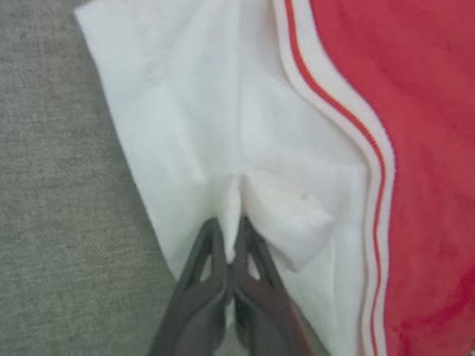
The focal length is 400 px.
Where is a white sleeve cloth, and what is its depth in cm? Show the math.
Location: (237, 152)
Opposite edges: (156, 231), (339, 129)
Span in pixels = sqrt((339 - 156)**2 + (231 - 129)**2) = 210 px
True span ~ 6.6 cm
Distance = focal length * true span / span in pixels = 400 * 6.6 / 210 = 12.6 cm
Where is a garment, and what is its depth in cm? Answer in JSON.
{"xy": [450, 93], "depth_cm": 14.7}
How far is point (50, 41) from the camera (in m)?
0.109
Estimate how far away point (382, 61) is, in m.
0.136
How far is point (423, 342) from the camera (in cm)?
14.0
